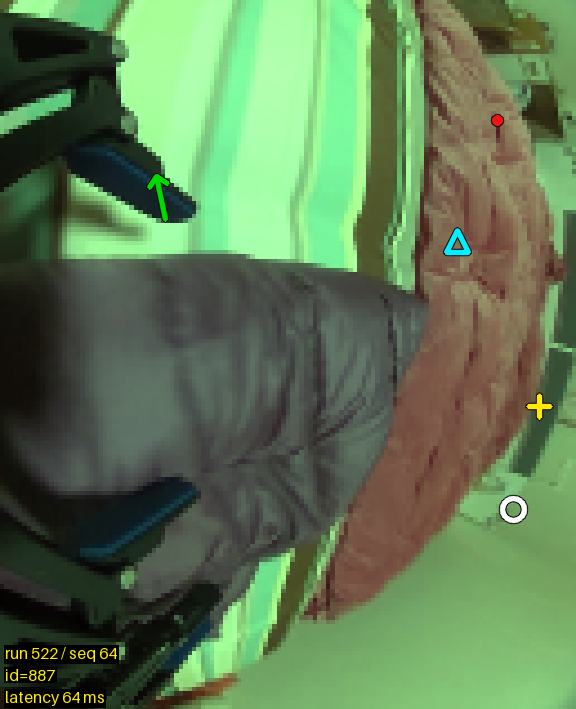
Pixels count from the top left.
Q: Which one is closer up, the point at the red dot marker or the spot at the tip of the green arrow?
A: spot at the tip of the green arrow
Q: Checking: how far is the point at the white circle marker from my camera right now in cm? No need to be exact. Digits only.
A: 167
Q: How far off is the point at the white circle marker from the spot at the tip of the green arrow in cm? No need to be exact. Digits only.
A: 268
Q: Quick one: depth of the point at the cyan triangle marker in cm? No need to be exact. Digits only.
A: 48
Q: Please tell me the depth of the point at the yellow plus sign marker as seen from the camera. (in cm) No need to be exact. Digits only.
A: 156
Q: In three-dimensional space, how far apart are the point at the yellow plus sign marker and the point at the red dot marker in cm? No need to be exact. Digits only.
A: 186
